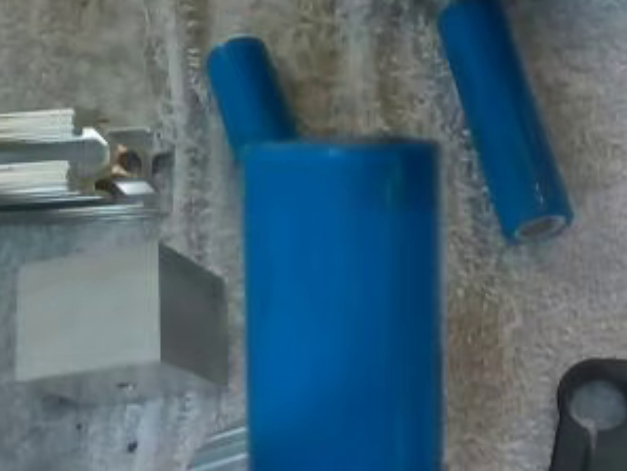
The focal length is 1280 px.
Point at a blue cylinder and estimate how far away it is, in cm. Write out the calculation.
Location: (338, 218)
Edges: (247, 414), (439, 411)
Apparent span = √((439 − 247)² + (414 − 411)²) = 192 px
True span ≈ 1.4 cm
Distance = focal length × true span / apparent span = 1280 × 1.4 / 192 = 9.3 cm
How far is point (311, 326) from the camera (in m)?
0.093
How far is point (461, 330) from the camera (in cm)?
32.2
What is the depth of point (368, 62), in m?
0.355
